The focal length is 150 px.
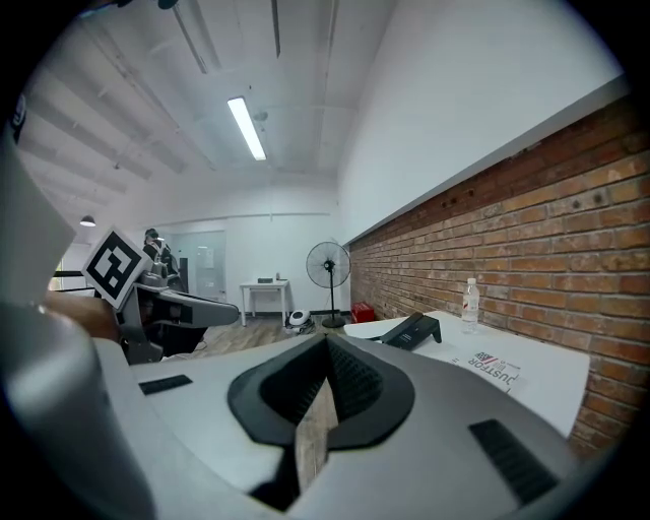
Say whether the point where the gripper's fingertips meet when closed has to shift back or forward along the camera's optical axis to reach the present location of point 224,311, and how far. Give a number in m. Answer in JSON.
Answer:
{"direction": "forward", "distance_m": 0.060}

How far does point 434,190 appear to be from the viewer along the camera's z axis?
2.241ft

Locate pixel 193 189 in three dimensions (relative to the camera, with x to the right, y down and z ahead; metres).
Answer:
(-3.330, -1.761, 2.940)

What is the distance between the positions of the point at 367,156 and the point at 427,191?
1085mm

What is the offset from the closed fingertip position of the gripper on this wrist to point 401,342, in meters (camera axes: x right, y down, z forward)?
(0.258, 0.225, 0.339)

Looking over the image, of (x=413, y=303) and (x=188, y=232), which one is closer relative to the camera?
(x=413, y=303)

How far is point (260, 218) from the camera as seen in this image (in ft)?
10.084

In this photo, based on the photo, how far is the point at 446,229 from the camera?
0.746 meters

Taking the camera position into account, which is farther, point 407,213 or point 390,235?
point 390,235

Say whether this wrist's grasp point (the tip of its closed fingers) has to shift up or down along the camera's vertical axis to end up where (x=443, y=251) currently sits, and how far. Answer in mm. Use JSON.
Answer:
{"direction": "up", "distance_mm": 101}

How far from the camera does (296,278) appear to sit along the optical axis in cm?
309.4

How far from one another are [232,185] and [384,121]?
3408 millimetres

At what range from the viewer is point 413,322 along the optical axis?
507 millimetres

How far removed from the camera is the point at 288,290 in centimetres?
307.0

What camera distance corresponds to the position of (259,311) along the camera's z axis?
2.945 metres

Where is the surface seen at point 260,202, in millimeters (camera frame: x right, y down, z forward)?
(-1432, -1241, 3082)

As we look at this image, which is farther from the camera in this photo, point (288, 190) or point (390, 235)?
point (288, 190)

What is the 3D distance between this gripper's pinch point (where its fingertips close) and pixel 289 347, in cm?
2.6

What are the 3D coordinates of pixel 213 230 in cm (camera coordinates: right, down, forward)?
(-256.8, -67.5, 301.9)

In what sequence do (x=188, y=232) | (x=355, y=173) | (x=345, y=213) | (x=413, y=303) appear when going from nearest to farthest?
(x=413, y=303)
(x=355, y=173)
(x=345, y=213)
(x=188, y=232)

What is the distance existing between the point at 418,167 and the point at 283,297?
100.34 inches

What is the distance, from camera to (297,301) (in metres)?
3.074

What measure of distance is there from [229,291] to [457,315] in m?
3.653

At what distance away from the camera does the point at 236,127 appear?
6.199 ft

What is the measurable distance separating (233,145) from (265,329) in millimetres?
3478

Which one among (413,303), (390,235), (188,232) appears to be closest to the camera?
(413,303)

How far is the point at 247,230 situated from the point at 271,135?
75.16 inches
